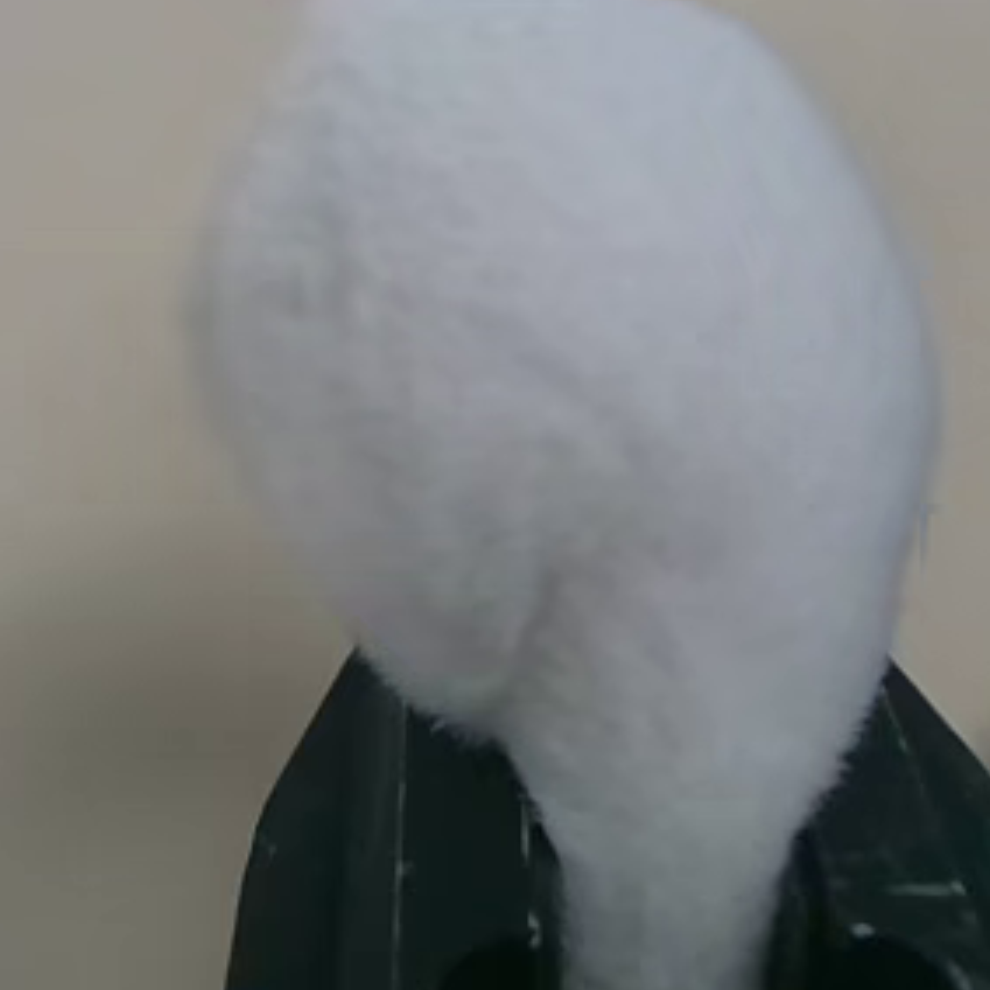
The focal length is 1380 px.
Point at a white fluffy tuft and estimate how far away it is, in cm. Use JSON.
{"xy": [561, 341], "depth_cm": 6.0}
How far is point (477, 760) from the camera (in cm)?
6.6
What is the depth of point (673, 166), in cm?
6.3
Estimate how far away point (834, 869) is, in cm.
6.1
